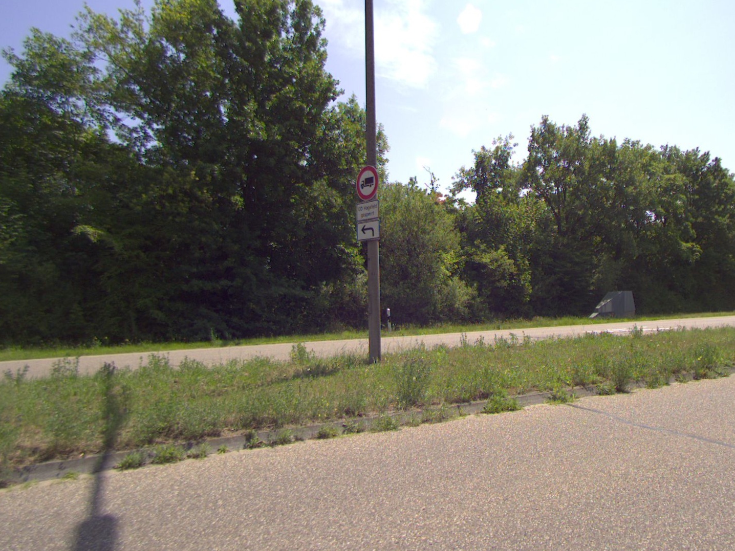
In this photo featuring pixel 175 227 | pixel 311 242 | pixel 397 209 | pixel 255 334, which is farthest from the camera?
pixel 397 209

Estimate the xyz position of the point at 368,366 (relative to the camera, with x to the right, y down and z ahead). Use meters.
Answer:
(0.04, 1.38, 7.92)

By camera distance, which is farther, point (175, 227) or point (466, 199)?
point (466, 199)

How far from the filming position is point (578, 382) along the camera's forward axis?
6.96 meters

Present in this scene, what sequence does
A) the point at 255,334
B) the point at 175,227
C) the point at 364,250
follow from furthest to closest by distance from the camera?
the point at 364,250, the point at 175,227, the point at 255,334

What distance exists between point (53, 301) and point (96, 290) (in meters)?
1.49

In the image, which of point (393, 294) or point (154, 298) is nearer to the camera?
point (154, 298)

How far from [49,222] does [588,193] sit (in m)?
27.8

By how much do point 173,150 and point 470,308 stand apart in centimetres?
1553

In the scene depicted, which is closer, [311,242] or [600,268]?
[311,242]

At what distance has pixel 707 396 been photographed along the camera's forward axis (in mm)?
6282

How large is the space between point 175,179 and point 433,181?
52.4 feet

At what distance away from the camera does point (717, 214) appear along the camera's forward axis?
3791cm

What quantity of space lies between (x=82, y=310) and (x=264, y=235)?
28.2 feet

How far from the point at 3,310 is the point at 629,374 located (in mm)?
17711

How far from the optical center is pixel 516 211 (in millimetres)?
30355

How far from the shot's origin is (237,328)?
18.9 meters

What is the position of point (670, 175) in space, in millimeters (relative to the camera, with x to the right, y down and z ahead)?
(22128, -7047, 34895)

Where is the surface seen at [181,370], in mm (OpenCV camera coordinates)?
(-2623, 1299, 7464)

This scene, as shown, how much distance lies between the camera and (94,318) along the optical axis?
17.8 meters

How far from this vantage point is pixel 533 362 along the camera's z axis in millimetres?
8213

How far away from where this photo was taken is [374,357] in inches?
333

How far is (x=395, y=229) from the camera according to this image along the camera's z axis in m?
25.3
